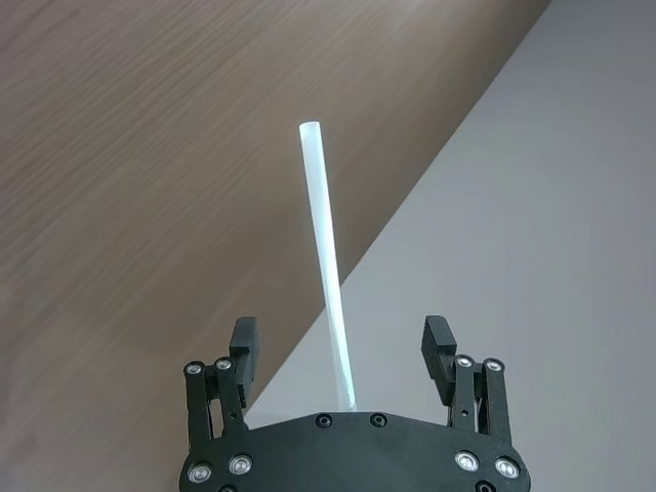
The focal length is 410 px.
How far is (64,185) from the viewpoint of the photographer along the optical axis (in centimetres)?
28.7

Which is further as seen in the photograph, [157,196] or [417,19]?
[417,19]

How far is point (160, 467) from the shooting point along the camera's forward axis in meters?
0.593

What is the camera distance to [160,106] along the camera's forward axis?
1.045ft

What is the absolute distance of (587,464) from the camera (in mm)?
516

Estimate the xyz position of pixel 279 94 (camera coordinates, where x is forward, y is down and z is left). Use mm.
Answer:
(416, -158, 49)

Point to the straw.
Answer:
(326, 267)

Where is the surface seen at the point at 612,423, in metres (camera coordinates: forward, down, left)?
(0.525, 0.231, -0.375)

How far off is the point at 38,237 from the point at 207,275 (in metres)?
0.195

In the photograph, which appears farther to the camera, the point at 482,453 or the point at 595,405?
the point at 595,405

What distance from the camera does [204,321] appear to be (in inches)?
19.78

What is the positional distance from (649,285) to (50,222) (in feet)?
2.381

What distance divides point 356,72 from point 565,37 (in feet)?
1.878

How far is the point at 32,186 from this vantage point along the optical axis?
0.269m

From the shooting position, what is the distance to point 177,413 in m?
0.556

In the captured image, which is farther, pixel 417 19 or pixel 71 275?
pixel 417 19

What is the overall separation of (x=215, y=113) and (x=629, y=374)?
2.014 feet

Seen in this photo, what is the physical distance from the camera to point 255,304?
1.927 ft
